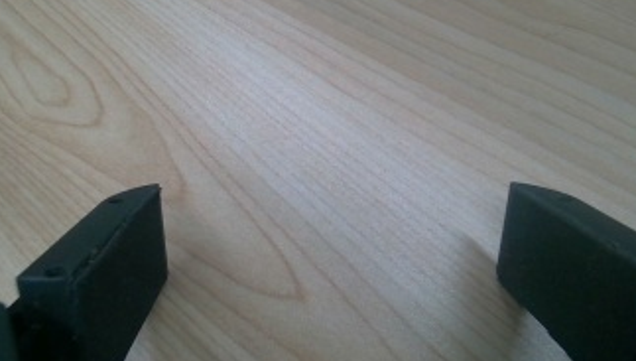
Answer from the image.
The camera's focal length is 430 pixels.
The distance between the lens and the point at 117,26 is 0.140 m.
The distance between the lens and the point at 447,150 is 0.122 m.
The distance between the lens and the point at 193,152 is 0.117 m.
The distance between the lens and the point at 38,206 is 0.107 m.
